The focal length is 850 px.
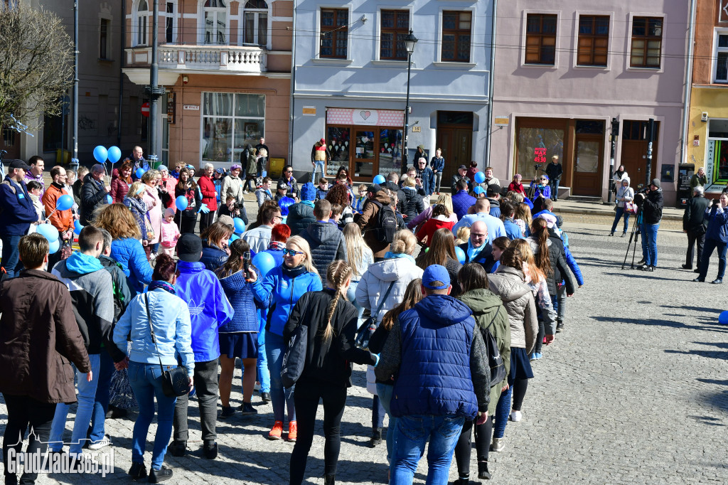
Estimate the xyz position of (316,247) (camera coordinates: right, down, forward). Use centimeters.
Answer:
(-49, 5, 868)

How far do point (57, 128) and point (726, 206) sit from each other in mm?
31744

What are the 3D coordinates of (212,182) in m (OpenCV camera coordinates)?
(-2.95, -1.17, 16.56)

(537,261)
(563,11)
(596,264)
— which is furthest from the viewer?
(563,11)

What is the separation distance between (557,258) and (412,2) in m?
24.4

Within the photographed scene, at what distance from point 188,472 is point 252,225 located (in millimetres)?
4570

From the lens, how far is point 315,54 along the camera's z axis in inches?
1312

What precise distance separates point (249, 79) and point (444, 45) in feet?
26.1

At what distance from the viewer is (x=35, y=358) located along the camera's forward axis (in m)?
5.71

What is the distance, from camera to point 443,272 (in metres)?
5.63

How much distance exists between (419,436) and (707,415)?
422cm

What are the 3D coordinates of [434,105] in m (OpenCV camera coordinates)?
(2.72, -5.27, 32.69)

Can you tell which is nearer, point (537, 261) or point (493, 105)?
point (537, 261)

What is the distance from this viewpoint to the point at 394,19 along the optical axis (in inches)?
1293

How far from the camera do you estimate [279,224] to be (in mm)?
8445

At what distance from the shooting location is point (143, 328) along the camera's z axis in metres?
6.12

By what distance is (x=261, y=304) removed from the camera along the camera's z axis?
7.41 m

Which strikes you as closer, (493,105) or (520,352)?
(520,352)

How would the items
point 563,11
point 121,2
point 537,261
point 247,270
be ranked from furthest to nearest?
point 121,2 → point 563,11 → point 537,261 → point 247,270

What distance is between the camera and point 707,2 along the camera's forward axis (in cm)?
3136

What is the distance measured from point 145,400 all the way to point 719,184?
3015 centimetres

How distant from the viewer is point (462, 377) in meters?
5.36

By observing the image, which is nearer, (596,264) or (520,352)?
(520,352)
